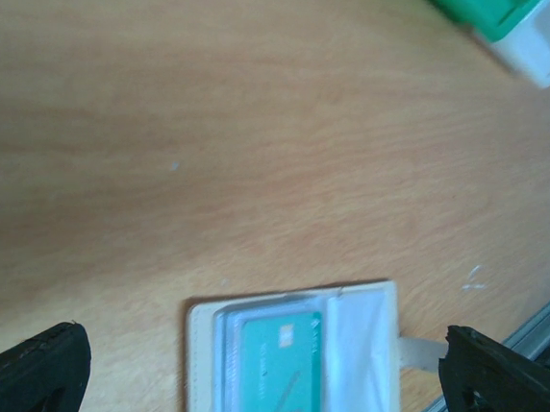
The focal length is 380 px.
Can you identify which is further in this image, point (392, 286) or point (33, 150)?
point (392, 286)

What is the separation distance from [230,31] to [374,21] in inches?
5.29

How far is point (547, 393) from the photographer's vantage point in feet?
0.207

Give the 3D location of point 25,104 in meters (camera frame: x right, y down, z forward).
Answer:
(-0.095, -0.039, 0.139)

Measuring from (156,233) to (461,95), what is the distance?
32.3 cm

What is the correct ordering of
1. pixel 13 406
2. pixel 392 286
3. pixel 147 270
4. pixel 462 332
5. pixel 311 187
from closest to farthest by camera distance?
1. pixel 13 406
2. pixel 462 332
3. pixel 147 270
4. pixel 311 187
5. pixel 392 286

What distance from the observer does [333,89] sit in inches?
9.81

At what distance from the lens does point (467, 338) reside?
8.4 centimetres

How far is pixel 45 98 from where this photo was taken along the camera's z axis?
0.470 feet

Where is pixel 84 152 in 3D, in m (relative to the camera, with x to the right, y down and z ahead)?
(-0.078, -0.022, 0.151)

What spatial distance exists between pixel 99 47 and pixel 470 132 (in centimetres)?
34.0

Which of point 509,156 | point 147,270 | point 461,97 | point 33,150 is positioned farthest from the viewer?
point 509,156

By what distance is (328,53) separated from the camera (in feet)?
0.815

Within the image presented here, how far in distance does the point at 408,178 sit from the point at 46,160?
0.248 m

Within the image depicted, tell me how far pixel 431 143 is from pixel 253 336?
23.0cm

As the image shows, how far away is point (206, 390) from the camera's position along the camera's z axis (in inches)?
6.88

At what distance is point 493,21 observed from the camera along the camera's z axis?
1.042 feet

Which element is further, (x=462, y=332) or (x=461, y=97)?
(x=461, y=97)

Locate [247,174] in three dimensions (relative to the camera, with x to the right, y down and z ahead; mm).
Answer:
(-15, -17, 202)

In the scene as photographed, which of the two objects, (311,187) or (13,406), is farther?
(311,187)

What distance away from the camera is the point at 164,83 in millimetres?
175

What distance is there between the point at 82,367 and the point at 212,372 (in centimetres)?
9.9

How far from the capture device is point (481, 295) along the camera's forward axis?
366 millimetres
